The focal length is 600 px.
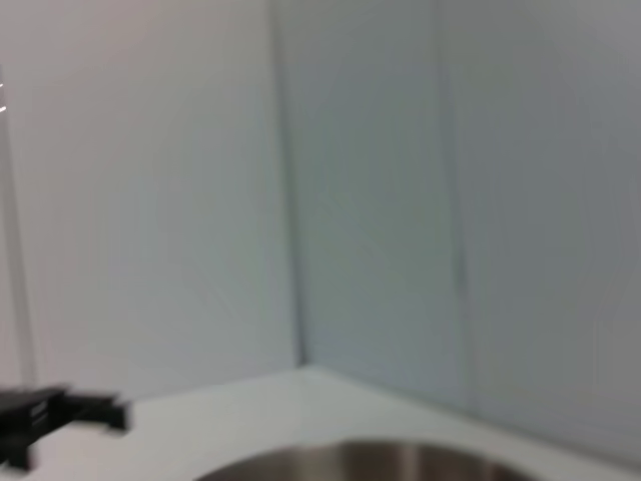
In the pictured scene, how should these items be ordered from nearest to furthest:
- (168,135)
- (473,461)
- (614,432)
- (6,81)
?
(473,461) < (614,432) < (6,81) < (168,135)

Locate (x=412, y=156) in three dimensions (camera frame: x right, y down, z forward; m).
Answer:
(0.104, -0.104, 0.743)

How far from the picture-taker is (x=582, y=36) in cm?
54.1

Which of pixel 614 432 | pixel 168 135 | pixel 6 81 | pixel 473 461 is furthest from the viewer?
pixel 168 135

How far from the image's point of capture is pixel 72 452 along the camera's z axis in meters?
0.677

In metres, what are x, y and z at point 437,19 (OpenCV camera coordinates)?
(0.123, -0.248, 0.682)

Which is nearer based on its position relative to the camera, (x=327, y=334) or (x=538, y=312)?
(x=538, y=312)

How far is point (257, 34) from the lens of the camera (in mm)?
958

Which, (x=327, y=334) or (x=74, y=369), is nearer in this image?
(x=74, y=369)

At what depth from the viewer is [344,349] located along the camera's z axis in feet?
3.005

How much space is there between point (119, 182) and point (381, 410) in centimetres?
47.4

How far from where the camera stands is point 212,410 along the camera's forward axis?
80.1 centimetres

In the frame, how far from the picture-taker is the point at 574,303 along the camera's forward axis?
0.583 metres

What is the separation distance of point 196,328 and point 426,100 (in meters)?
0.480

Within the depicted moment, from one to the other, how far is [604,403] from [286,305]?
53.9 centimetres

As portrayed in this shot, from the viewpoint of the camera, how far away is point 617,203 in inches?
21.03

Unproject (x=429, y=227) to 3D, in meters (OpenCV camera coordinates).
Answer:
(0.123, -0.017, 0.732)

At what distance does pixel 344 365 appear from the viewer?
0.922 m

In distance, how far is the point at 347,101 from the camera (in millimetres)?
838

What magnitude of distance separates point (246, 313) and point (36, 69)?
0.453 m

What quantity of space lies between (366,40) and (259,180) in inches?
11.47

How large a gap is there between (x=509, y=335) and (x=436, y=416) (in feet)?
0.476

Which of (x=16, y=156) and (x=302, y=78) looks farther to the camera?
(x=302, y=78)
